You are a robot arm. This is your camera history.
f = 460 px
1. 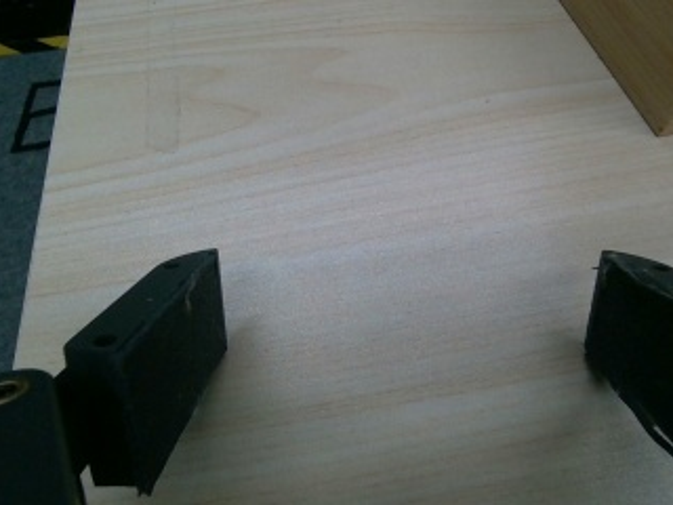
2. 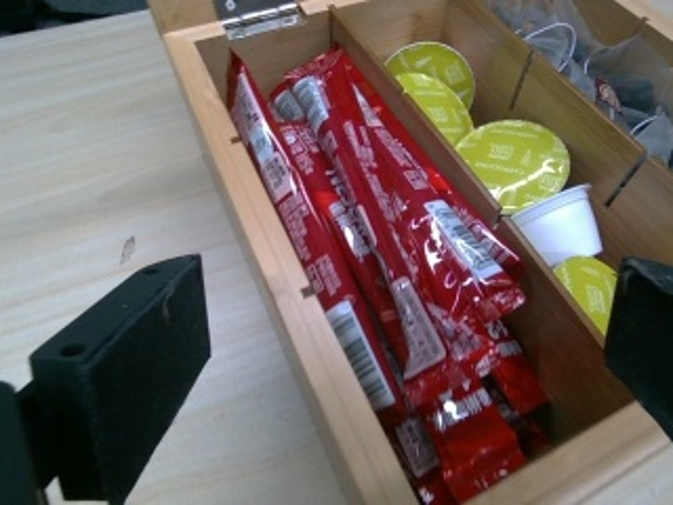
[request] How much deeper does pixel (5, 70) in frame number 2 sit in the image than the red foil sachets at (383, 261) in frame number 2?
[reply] 0.162 m
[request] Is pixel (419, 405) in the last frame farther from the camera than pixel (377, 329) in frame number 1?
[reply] Yes
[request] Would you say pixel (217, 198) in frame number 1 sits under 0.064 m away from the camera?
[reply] No
